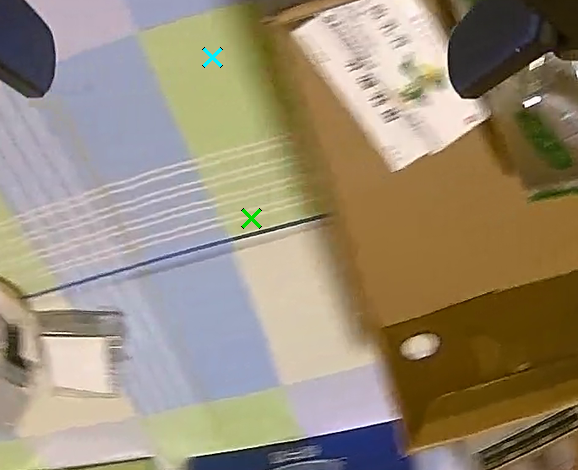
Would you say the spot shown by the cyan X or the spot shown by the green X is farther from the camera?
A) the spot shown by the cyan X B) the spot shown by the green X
B)
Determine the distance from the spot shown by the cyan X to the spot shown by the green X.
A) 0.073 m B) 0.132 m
B)
